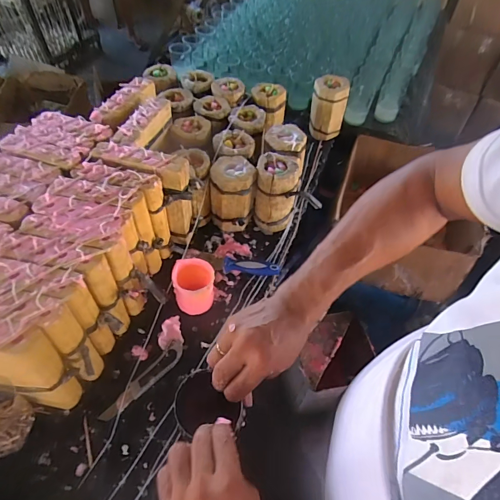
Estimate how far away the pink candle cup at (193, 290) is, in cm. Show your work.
Edge pixels: (193, 257), (193, 315)
Real span: about 11.4 cm
Span in the image = 315 - 257 = 58 px
Focal length: about 360 px
Distance = focal length * real span / span in the image = 360 * 11.4 / 58 = 70.8 cm
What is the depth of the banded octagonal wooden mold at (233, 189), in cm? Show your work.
Edge pixels: (232, 156), (232, 232)
Real span: about 17.5 cm
Span in the image = 232 - 156 = 76 px
Distance = focal length * real span / span in the image = 360 * 17.5 / 76 = 82.9 cm
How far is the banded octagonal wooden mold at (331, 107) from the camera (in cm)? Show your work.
Edge pixels: (333, 74), (323, 140)
Real span: about 19.3 cm
Span in the image = sqrt((333 - 323)^2 + (140 - 74)^2) = 67 px
Distance = focal length * real span / span in the image = 360 * 19.3 / 67 = 103.7 cm
